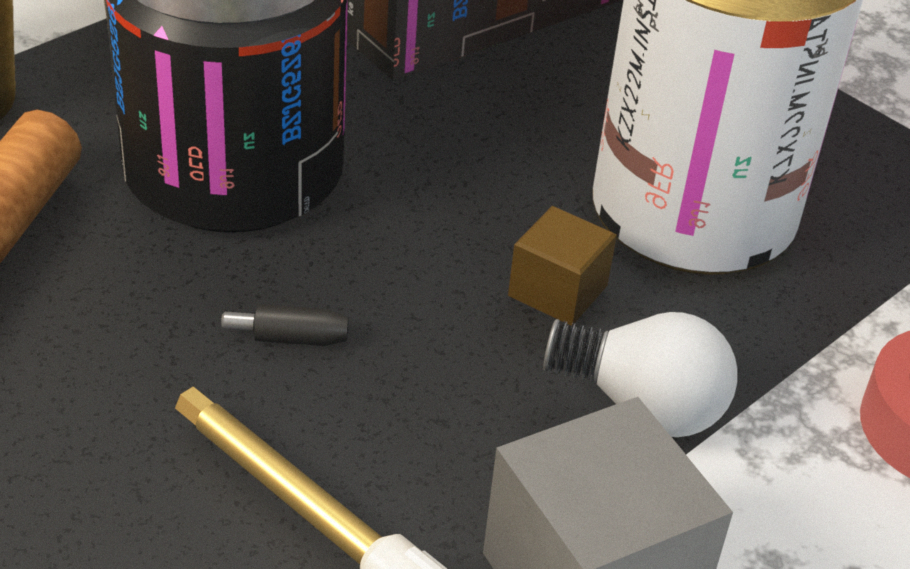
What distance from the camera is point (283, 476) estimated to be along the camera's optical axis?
43.2cm

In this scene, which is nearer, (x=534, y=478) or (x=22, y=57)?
(x=534, y=478)

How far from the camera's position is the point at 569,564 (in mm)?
383

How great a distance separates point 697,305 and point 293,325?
137 millimetres

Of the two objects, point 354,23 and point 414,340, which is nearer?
point 414,340

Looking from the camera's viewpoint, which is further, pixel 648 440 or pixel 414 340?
pixel 414 340

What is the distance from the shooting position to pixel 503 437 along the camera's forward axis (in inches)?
18.39

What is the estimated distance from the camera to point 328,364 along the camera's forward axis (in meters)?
0.485

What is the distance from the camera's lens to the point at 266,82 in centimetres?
48.3

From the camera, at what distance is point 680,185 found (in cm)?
50.2

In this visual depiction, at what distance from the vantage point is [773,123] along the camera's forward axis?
0.483 metres

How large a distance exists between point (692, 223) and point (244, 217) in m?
0.150

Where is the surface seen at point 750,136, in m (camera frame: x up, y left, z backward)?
(0.047, -0.093, -0.485)

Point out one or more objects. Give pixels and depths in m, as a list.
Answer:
- cube (561, 264): 0.492 m

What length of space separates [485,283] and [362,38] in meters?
0.141

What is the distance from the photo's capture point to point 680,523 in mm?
389

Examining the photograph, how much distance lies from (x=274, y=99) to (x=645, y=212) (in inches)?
5.09

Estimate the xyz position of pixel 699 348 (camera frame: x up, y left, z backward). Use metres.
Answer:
(-0.019, -0.072, -0.450)
